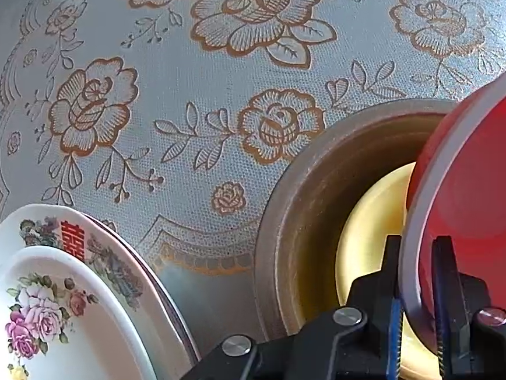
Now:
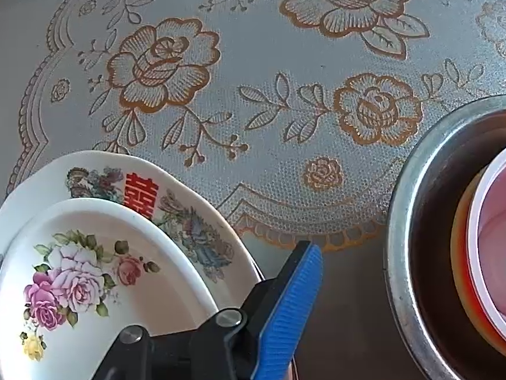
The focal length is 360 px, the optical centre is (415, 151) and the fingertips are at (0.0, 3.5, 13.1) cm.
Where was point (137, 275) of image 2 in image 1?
[84, 307]
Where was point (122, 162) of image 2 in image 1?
[56, 212]
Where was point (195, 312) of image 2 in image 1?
[125, 337]
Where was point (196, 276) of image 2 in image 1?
[118, 307]
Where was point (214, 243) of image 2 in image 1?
[129, 277]
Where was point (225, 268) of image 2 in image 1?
[139, 298]
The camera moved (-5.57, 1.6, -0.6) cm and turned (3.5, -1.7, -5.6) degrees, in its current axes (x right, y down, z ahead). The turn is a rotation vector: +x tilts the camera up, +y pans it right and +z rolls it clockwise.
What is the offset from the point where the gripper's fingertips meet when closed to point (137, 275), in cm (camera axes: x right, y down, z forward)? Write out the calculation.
In image 1: (84, 307)
Lens distortion: too large to triangulate
Depth by eye ~ 12.6 cm
Right of the camera ~ -13.3 cm
Down from the camera ~ 5.9 cm
Offset = (right, down, depth) - fingertips = (-13.3, 5.9, 12.6) - (0.0, 3.5, 13.1) = (-13.3, 2.4, -0.5) cm
Would closing now pinch that exact spot? no
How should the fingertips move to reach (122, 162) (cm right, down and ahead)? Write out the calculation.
In image 1: (56, 212)
Lens distortion: too large to triangulate
Depth by eye ~ 12.7 cm
Right of the camera ~ -13.8 cm
Down from the camera ~ 0.5 cm
Offset = (right, down, depth) - fingertips = (-13.8, 0.5, 12.7) - (0.0, 3.5, 13.1) = (-13.8, -3.0, -0.4) cm
Would closing now pinch that exact spot? no
